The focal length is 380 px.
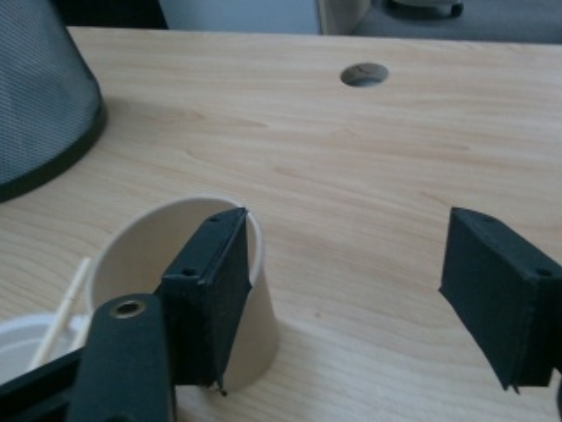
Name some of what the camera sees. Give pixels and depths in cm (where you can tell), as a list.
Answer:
- tan paper cup (148, 255): 19.8 cm
- black mesh bin (9, 97)

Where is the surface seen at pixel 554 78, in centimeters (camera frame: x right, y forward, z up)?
(25.4, 33.2, 12.4)

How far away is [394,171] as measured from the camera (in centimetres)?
29.2

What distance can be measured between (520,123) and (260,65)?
0.285 m

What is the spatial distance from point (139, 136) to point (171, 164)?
0.068 meters

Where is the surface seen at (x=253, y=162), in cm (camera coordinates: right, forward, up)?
(-2.2, 33.1, 4.1)

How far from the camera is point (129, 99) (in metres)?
0.450

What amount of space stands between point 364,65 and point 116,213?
0.946 feet

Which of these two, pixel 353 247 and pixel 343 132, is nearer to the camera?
pixel 353 247

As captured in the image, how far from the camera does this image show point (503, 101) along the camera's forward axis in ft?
1.065

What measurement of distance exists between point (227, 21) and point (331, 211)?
1681 millimetres

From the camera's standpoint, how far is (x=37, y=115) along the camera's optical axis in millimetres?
339

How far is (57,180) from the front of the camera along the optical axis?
367 millimetres

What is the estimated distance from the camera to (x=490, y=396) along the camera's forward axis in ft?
0.582

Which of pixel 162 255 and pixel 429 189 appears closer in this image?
pixel 162 255

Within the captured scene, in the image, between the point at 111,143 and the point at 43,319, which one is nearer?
the point at 43,319

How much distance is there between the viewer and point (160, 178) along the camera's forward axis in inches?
13.42

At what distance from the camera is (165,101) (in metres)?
0.433
